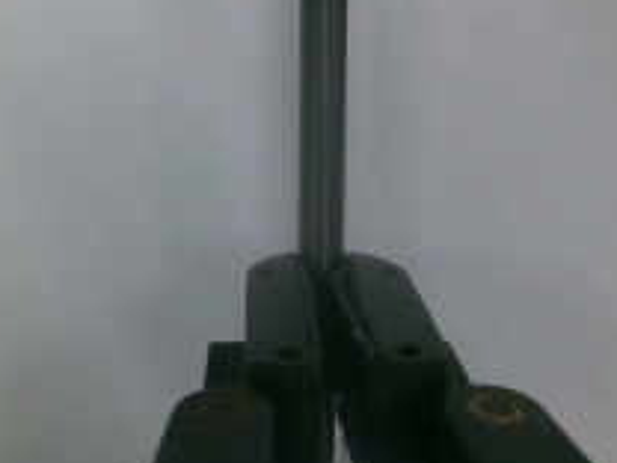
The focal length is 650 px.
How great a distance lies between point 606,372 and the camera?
12.4cm

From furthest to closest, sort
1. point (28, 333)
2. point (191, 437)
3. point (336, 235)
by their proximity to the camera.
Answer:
point (28, 333) → point (336, 235) → point (191, 437)

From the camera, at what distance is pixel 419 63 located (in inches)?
4.79

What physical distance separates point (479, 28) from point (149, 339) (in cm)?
8.4

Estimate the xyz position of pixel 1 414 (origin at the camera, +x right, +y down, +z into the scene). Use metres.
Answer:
(-0.060, 0.035, 0.119)

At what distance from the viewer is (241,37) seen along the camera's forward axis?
12.0cm

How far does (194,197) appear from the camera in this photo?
12.0 cm

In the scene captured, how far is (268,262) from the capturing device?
94 millimetres

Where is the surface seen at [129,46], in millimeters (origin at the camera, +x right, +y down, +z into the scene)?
(-33, -34, 119)

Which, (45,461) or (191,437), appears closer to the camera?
(191,437)

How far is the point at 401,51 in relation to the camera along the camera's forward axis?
121 mm

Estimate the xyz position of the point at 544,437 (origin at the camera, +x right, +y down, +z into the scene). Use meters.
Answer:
(0.023, 0.021, 0.065)

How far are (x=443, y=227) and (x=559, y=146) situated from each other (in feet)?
0.084

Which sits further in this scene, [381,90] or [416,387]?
[381,90]

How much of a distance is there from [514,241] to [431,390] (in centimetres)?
5.8

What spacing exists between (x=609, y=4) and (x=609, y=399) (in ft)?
0.239

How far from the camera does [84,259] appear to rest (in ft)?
0.393

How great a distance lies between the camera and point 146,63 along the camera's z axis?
12.0cm

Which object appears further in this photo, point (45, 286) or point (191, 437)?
point (45, 286)

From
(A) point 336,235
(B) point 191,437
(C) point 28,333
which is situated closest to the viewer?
(B) point 191,437

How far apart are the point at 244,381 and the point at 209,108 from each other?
0.062 m

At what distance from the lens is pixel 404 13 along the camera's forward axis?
0.398 feet
